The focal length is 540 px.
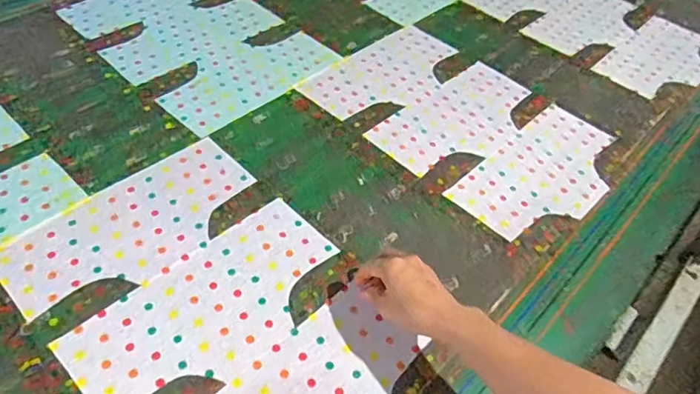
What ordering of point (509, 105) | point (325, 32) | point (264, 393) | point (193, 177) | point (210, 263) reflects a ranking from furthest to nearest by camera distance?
point (325, 32) > point (509, 105) > point (193, 177) > point (210, 263) > point (264, 393)

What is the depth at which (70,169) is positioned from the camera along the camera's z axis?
75.7 centimetres

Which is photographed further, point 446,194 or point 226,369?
point 446,194

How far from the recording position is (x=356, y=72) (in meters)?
0.96

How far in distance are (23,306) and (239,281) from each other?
243mm

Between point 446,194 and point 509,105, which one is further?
point 509,105

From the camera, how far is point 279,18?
3.489ft

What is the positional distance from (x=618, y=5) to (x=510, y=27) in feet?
0.88

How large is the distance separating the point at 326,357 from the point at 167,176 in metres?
0.35

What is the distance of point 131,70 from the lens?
0.92m

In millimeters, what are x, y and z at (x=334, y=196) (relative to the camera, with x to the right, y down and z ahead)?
(-22, -1, 769)

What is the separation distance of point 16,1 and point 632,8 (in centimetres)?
127.0

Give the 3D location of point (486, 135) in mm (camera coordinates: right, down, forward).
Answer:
(224, -101, 880)

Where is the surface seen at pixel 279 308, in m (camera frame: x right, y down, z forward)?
(-0.083, 0.133, 0.637)

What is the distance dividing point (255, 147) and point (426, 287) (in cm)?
38.2

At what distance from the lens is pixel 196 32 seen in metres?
1.01

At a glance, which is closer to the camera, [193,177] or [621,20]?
[193,177]

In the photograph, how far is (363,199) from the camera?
774mm

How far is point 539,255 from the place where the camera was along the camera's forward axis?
729 mm

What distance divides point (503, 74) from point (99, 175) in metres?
0.72

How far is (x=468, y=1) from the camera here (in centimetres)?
118.0

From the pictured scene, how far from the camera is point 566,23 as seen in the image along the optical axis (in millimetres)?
1143

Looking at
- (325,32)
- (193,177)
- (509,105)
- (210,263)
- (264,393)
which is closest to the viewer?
(264,393)
